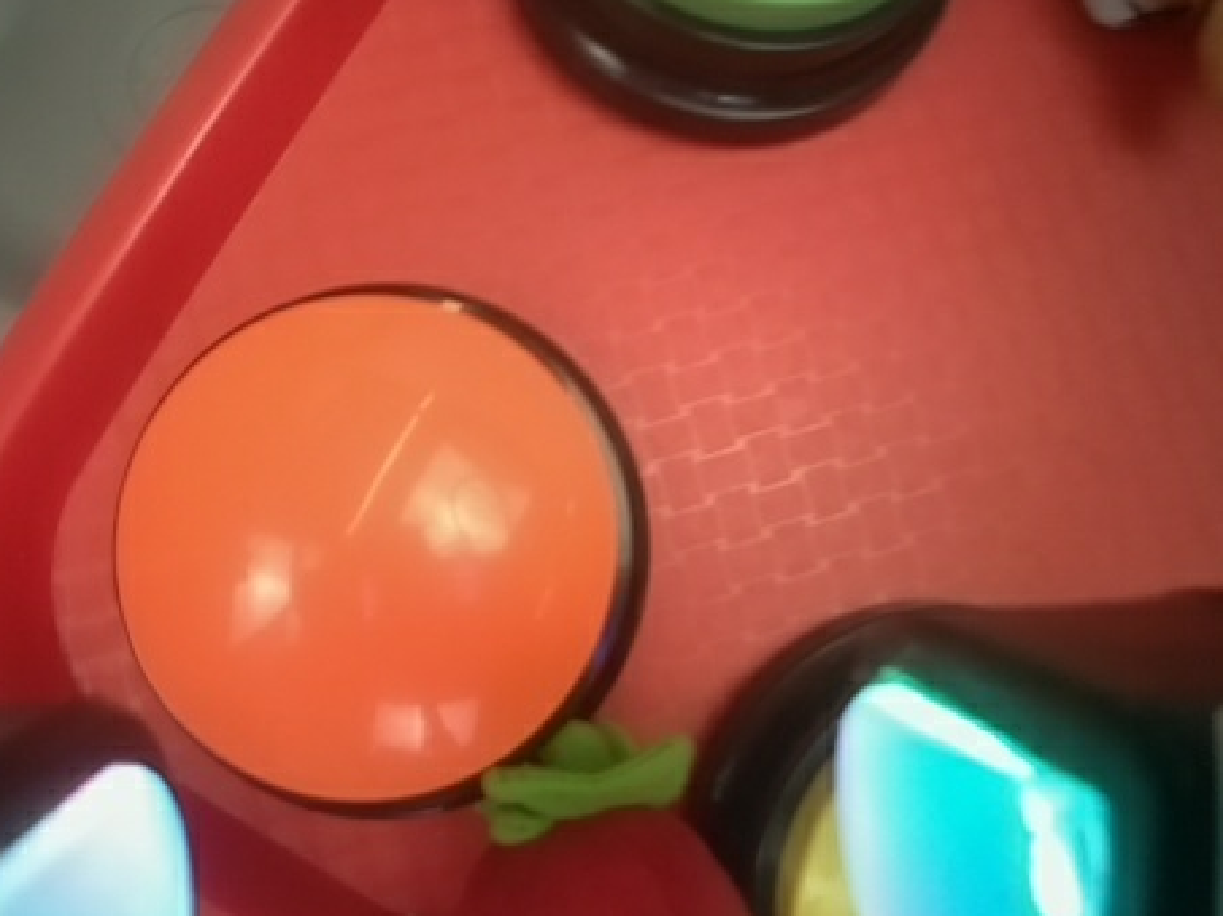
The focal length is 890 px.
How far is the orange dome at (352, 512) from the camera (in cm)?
12.4
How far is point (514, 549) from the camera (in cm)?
12.2
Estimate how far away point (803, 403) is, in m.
0.163
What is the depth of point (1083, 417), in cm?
16.4
